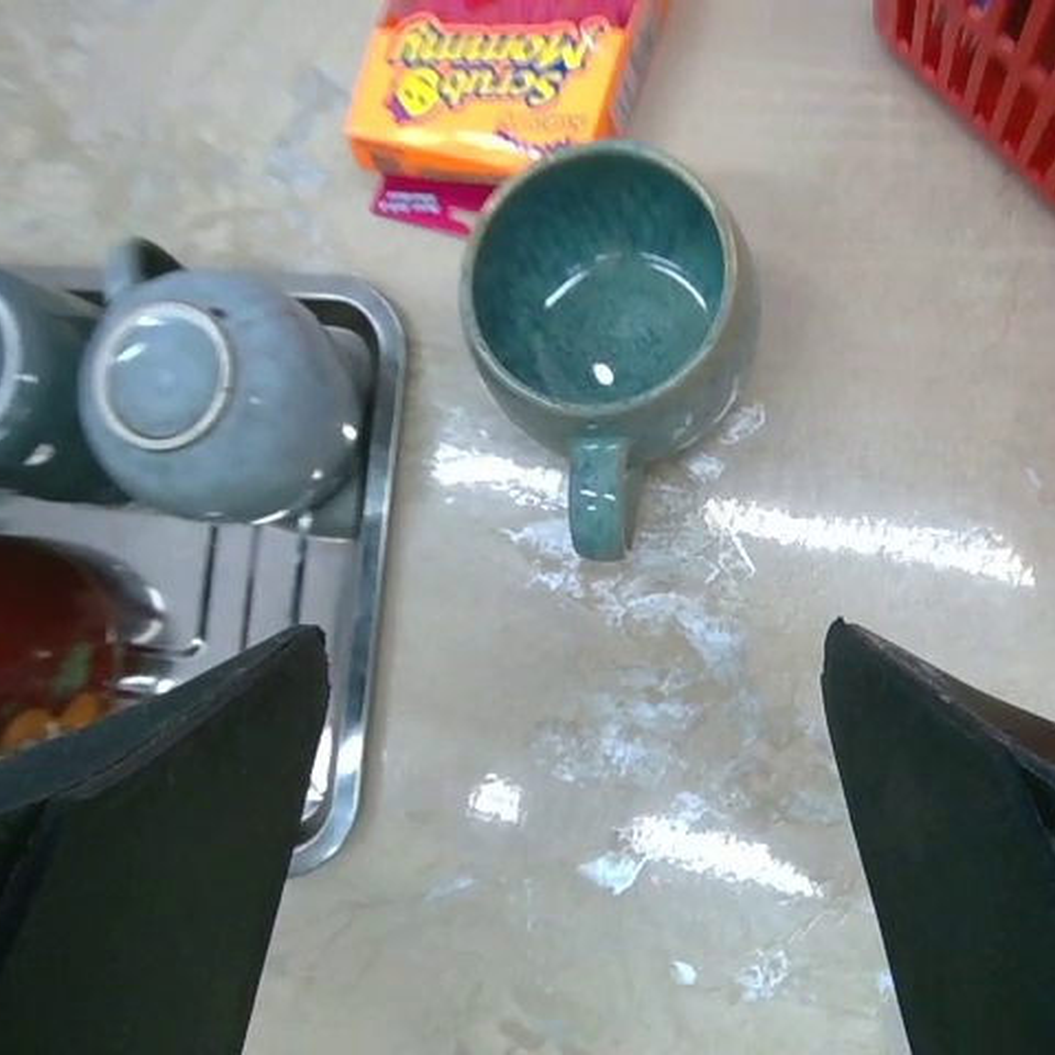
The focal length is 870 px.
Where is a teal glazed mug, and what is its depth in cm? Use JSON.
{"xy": [609, 286], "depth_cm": 35.4}
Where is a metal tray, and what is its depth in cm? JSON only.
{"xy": [207, 592], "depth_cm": 38.9}
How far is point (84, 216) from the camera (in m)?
0.41
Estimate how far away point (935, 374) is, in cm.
34.0
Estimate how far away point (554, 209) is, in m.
0.31
